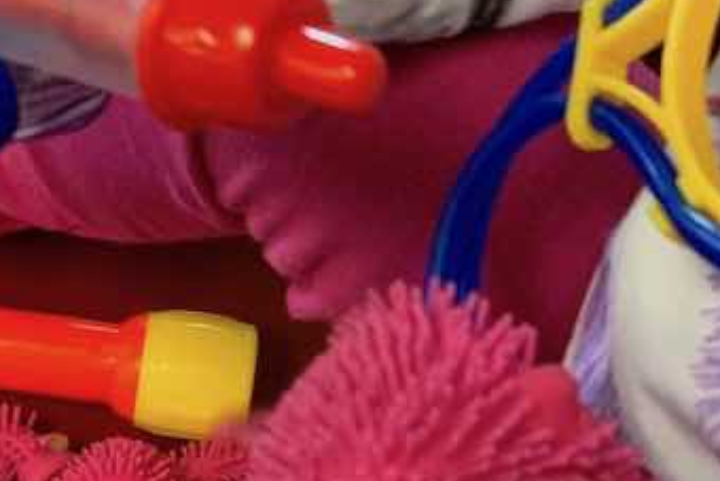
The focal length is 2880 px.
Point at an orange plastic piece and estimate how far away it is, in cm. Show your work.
Pixel: (246, 43)
Endpoints: (145, 11), (384, 85)
Apparent size = √((384 − 145)² + (85 − 11)²) = 250 px
Actual size ≈ 5.2 cm
Depth = focal length × actual size ÷ apparent size = 2880 × 5.2 ÷ 250 = 59.9 cm
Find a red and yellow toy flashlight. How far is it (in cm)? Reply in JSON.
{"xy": [64, 354], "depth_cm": 93.4}
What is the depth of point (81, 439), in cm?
93.7
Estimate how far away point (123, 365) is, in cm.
92.5
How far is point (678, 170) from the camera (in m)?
0.656
